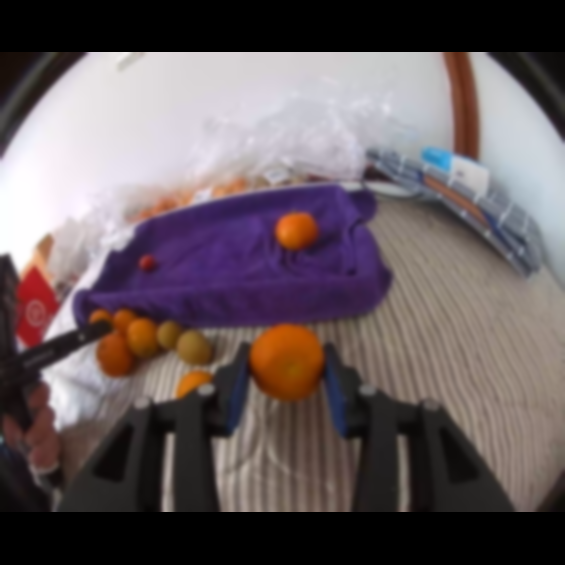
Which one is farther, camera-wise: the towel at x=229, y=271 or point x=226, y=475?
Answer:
The towel at x=229, y=271
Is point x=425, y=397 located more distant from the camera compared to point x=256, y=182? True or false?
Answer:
False
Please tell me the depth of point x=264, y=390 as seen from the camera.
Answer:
Roughly 0.102m
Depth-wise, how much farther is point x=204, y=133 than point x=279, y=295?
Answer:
Roughly 0.217m
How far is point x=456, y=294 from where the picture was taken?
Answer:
Roughly 0.155m
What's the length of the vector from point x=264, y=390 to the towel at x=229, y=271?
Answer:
Roughly 0.145m
